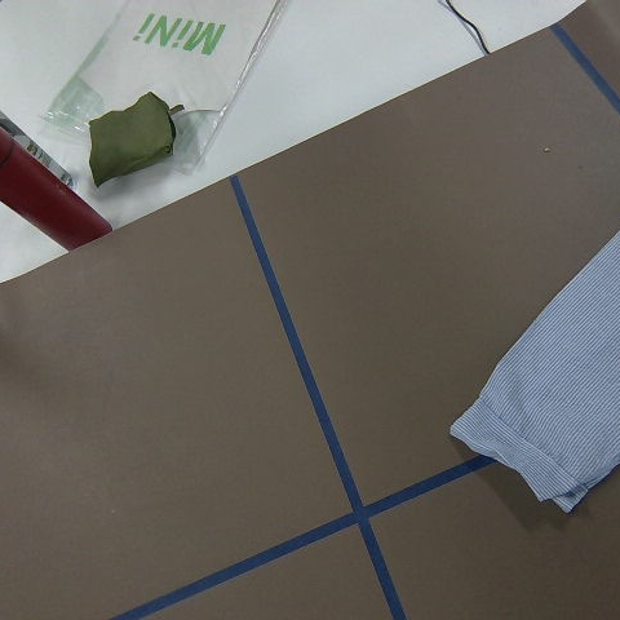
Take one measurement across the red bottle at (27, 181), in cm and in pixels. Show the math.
Physical size ≈ 6.2 cm
Edges: (6, 205), (43, 164)
Size in pixels = sqrt((43 - 6)^2 + (205 - 164)^2) = 55 px
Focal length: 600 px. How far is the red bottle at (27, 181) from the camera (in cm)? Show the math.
Distance from the camera = focal length * physical size / size in pixels = 600 * 6.2 / 55 = 67.6 cm
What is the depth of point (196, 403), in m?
0.59
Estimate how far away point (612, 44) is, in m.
0.65
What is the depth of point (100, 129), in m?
0.85
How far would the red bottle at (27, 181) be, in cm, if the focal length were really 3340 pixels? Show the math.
Distance from the camera = focal length * physical size / size in pixels = 3340 * 6.2 / 55 = 376.5 cm
